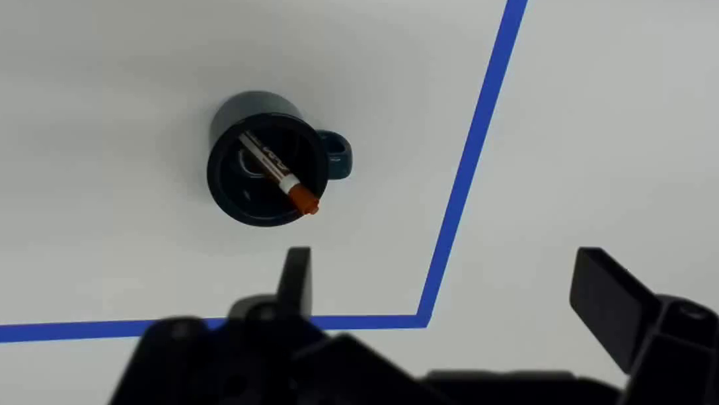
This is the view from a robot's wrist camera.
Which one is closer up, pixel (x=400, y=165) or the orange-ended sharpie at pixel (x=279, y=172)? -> The orange-ended sharpie at pixel (x=279, y=172)
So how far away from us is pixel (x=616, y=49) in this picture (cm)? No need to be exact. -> 57 centimeters
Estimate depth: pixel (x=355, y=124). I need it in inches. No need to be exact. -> 20 inches
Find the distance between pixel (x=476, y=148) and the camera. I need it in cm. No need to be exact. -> 58 centimeters
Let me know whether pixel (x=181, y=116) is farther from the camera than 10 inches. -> Yes
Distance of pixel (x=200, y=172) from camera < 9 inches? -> No
